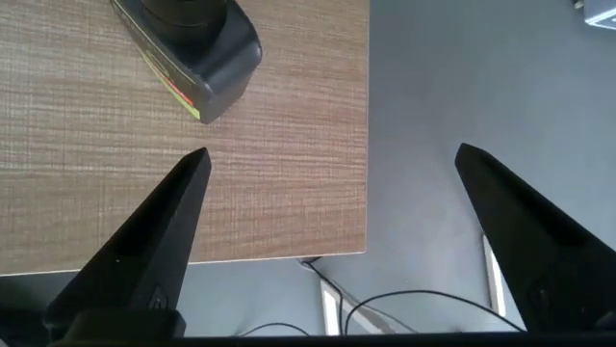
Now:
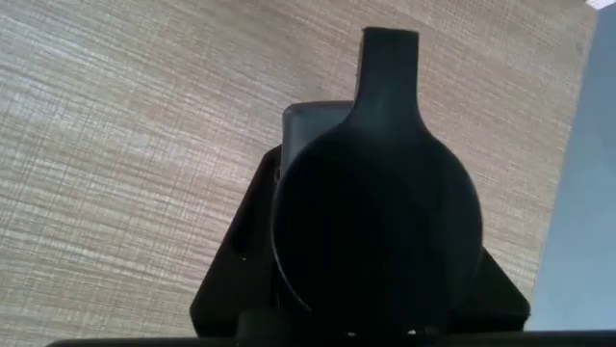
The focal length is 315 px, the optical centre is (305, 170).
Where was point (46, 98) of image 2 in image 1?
out of view
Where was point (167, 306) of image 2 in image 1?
[27, 191]
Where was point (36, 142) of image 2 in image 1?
out of view
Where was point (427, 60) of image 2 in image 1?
out of view
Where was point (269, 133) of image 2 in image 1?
[72, 26]
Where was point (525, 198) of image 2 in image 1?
[339, 39]
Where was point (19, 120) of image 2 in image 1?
out of view
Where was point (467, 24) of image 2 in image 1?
out of view
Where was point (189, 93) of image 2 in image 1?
out of view
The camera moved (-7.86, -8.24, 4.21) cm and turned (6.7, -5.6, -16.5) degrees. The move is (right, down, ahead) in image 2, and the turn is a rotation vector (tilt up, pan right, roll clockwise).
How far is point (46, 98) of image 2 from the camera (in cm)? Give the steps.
Match in image 1: out of view, so can't triangulate
Depth by eye ≈ 15.7 cm
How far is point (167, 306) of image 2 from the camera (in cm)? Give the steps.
Match in image 1: (27, 191)
Lens distortion: small
Without the rotation = (27, 191) rotated by (-6.7, 5.6, 16.5) degrees = (77, 155)
Parallax in y = 155 − 306 = -151 px
Pixels from centre = 155 − 170 = -15 px
Depth = (focal length × move down − pixels from centre × move ahead) / parallax = (315 × (-8.24) − (-15) × 4.21) / (-151) = (-2595.6 − (-63.15)) / (-151) = -2532.45 / (-151) = 16.8 cm
